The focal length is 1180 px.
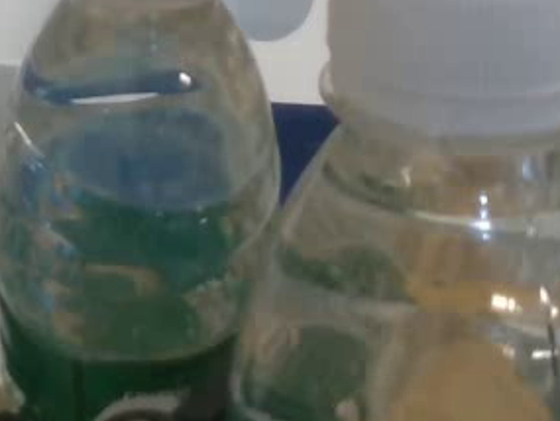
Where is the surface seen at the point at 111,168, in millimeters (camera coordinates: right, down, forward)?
(-31, -8, 215)

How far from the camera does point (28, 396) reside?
0.834 feet

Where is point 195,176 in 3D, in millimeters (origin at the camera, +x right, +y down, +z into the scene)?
(-15, -6, 218)

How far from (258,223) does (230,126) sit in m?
0.023

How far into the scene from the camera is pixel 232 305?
236 millimetres

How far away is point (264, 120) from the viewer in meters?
0.233

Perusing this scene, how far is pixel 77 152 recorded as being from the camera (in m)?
0.215

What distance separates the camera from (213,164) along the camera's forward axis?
0.219m

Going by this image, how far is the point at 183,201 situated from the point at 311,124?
0.476 ft

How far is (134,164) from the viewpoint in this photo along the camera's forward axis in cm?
21.5

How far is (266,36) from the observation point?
47.1 cm

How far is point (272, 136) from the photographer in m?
0.241

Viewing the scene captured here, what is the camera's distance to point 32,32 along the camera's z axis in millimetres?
495

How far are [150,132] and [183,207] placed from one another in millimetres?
16

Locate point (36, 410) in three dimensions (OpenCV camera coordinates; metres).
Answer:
(-0.052, 0.043, 0.253)
